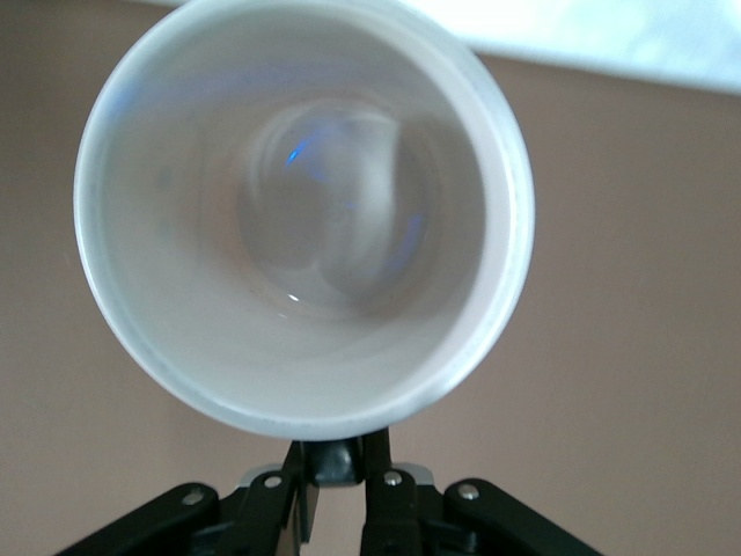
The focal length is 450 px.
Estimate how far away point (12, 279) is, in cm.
19.8
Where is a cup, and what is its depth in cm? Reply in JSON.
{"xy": [305, 217], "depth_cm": 17.0}
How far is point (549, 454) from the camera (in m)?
0.250
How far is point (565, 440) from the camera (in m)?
0.250
